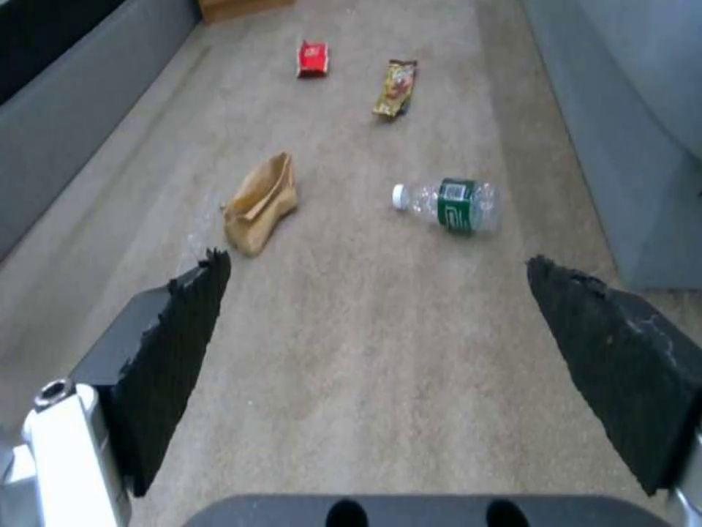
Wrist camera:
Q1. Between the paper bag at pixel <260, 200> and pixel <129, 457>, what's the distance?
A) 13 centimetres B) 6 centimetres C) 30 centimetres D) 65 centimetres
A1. D

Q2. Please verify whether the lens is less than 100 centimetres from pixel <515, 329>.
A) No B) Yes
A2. B

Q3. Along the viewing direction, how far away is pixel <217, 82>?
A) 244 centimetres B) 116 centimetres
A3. B

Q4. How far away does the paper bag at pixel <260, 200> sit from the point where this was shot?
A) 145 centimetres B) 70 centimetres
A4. B

